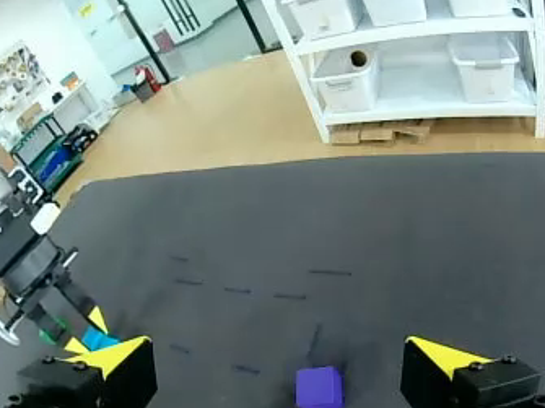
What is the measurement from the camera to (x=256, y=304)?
1.141 ft

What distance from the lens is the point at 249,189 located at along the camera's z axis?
50.5cm

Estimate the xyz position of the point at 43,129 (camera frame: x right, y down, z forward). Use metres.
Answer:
(-2.940, -0.993, 3.624)

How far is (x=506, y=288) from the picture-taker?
0.784ft

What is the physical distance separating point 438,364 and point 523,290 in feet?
0.756

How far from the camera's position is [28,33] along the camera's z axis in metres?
3.140

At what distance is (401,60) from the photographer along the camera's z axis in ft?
5.834

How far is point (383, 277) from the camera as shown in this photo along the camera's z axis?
0.307 meters

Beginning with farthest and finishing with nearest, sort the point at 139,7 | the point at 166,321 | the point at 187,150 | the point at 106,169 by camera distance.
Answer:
the point at 139,7, the point at 106,169, the point at 187,150, the point at 166,321

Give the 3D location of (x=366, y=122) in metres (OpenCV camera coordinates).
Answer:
(0.492, -0.434, 1.735)

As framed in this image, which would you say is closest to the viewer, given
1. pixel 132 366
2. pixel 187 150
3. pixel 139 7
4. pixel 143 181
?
pixel 132 366

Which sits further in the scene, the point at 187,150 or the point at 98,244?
the point at 187,150

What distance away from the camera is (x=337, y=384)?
0.757 ft

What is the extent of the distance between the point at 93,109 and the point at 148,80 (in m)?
0.942

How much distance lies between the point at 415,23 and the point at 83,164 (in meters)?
3.877

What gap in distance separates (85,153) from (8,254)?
14.554 ft

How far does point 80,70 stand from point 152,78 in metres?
1.081

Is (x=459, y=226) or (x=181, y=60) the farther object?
(x=181, y=60)

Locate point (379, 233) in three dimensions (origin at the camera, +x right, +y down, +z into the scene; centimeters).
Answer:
(11.2, 3.0, 34.6)

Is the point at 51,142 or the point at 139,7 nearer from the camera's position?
the point at 139,7

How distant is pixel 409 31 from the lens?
118.8cm

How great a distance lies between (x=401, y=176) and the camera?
15.40 inches

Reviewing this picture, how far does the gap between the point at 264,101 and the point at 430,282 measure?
2489 mm
